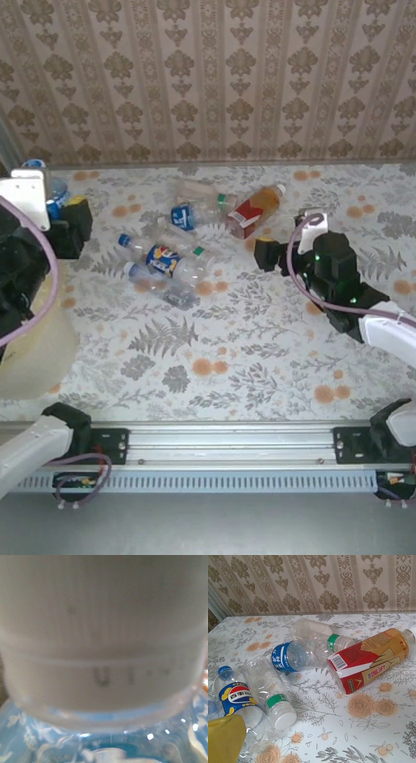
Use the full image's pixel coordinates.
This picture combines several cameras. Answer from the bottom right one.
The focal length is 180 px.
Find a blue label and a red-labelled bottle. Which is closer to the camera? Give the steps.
Blue label: pixel (280, 658), depth ≈ 36.8 cm
Red-labelled bottle: pixel (371, 661), depth ≈ 29.5 cm
Comparison: 29.5 < 36.8
Answer: red-labelled bottle
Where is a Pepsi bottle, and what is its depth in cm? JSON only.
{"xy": [234, 697], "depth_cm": 31.2}
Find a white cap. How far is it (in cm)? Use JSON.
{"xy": [282, 715], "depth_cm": 28.3}
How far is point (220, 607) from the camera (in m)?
0.736
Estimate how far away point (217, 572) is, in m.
0.624
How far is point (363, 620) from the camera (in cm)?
47.1
